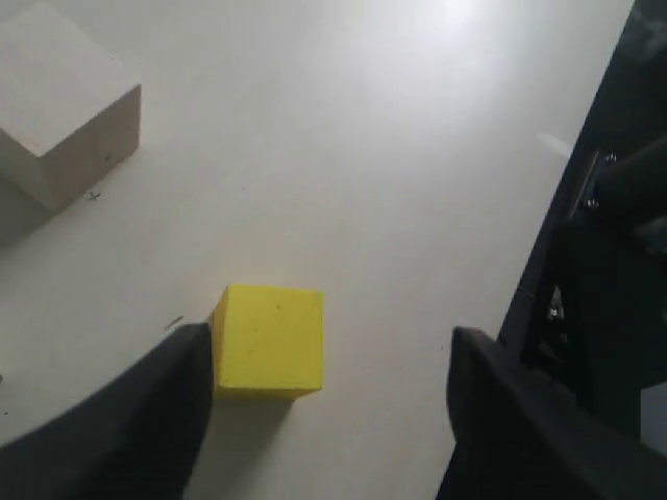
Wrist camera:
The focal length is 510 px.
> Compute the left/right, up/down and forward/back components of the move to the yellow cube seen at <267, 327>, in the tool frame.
3.9 centimeters left, 8.9 centimeters down, 16.0 centimeters forward
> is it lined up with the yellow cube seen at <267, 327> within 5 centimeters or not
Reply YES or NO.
NO
